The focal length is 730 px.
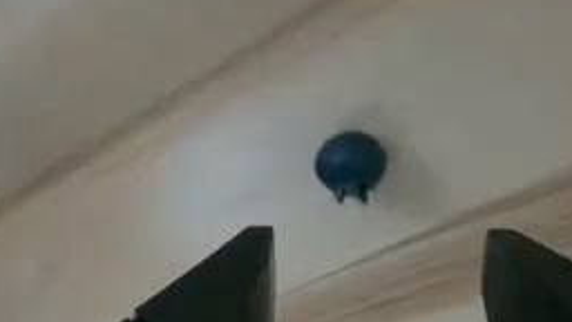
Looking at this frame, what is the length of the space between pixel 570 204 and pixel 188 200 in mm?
106

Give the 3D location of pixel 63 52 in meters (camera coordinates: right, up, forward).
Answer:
(-0.062, 0.030, 0.202)

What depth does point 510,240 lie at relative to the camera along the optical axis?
0.099 metres

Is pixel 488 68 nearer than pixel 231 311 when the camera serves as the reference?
No

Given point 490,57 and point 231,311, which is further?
point 490,57

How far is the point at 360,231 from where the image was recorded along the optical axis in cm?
20.4

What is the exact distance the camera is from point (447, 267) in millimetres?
202

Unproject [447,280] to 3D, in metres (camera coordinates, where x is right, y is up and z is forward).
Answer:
(0.046, -0.034, 0.203)

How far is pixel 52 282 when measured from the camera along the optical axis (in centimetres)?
24.0

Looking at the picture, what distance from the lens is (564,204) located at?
0.185 meters

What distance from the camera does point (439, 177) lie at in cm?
19.1

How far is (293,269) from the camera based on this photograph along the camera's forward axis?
8.46 inches

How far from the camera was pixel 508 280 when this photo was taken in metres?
0.092

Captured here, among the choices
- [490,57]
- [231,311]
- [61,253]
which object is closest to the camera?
[231,311]

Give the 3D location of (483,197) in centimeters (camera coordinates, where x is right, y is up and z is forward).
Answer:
(5.2, -1.0, 19.0)

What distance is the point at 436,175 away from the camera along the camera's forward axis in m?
0.191

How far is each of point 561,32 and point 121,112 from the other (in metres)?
0.119

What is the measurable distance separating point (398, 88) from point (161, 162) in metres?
0.072

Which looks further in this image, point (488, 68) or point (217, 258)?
point (488, 68)

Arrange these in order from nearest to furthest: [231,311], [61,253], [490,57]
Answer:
[231,311]
[490,57]
[61,253]

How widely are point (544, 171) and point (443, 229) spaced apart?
0.031 m

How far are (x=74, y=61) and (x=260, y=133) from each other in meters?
0.056

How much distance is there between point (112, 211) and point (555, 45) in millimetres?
135
